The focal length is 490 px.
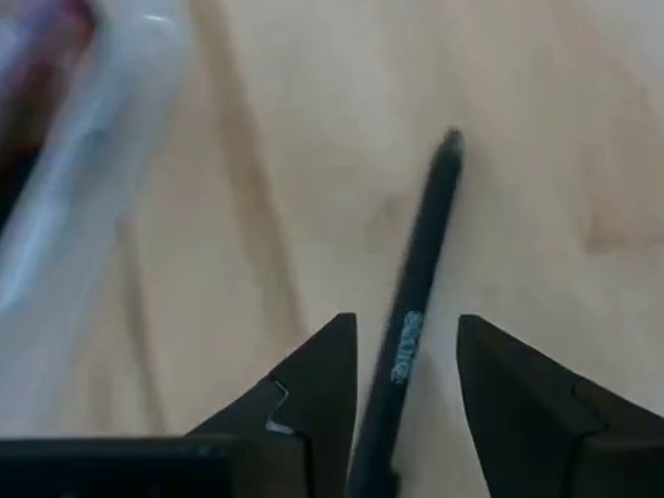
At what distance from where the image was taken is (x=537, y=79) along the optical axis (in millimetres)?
174

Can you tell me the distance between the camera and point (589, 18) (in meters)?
0.18

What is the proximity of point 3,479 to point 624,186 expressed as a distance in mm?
176

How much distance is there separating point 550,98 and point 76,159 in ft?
0.54

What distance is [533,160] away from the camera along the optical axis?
162 millimetres

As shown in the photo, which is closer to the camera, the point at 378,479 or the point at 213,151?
the point at 378,479

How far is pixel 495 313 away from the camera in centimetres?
14.4

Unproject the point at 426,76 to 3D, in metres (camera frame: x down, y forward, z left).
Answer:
(-0.063, 0.176, -0.035)

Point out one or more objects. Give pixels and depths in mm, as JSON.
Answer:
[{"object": "dark pen", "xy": [427, 231], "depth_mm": 148}]

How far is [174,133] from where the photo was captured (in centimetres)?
17.0

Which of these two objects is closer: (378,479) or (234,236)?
(378,479)

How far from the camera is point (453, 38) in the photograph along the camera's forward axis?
18.3 centimetres

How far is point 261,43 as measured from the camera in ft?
0.60

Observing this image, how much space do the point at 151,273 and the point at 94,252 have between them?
0.02 metres

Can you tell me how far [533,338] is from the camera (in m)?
0.14

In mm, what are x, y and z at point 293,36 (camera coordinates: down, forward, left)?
(-80, 184, 14)

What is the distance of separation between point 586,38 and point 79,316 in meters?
0.20

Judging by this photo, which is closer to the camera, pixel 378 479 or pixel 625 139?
pixel 378 479
